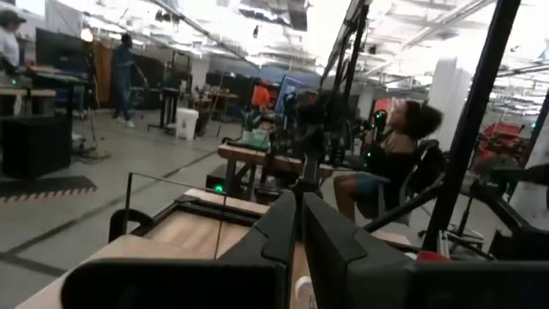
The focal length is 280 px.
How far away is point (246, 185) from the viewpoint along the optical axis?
2.98 meters

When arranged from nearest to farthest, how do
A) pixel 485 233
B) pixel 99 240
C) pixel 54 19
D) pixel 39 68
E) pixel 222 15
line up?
pixel 99 240 < pixel 485 233 < pixel 39 68 < pixel 54 19 < pixel 222 15

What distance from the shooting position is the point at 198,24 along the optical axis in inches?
208.34

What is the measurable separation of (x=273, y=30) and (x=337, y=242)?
558.0 centimetres

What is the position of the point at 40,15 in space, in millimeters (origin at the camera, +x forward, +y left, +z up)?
(3961, 3387, 2044)

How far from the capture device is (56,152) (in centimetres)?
293.9

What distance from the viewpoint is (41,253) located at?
1.71m

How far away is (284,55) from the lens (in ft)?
17.01

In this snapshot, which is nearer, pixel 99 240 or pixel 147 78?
pixel 99 240

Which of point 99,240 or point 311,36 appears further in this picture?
point 311,36

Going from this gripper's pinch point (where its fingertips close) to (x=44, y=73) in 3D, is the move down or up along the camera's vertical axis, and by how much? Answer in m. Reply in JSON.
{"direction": "up", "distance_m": 1.105}

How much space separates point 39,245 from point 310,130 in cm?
208.8

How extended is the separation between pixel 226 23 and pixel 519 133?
5.19 m

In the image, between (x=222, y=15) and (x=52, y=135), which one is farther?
(x=222, y=15)

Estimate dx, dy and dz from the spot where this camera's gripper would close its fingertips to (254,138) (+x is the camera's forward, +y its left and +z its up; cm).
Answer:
(200.6, 17.7, 16.0)

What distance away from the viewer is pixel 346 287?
61 mm

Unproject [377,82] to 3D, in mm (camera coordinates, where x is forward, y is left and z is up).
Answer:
(4842, -1773, 1299)

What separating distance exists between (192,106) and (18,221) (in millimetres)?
3884

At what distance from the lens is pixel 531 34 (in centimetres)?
371.0

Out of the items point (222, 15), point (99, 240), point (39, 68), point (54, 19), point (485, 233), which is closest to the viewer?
point (99, 240)

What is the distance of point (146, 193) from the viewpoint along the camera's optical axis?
2.87 metres

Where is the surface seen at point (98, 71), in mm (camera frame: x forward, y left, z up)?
(4660, 3014, 1447)

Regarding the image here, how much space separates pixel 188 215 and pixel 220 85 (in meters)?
4.99

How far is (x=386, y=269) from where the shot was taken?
46 mm

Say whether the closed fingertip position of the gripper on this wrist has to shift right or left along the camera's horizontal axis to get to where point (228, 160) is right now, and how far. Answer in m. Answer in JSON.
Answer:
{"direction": "left", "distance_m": 0.340}

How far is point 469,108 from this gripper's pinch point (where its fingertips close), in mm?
744

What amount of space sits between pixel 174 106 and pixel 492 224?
560.9 cm
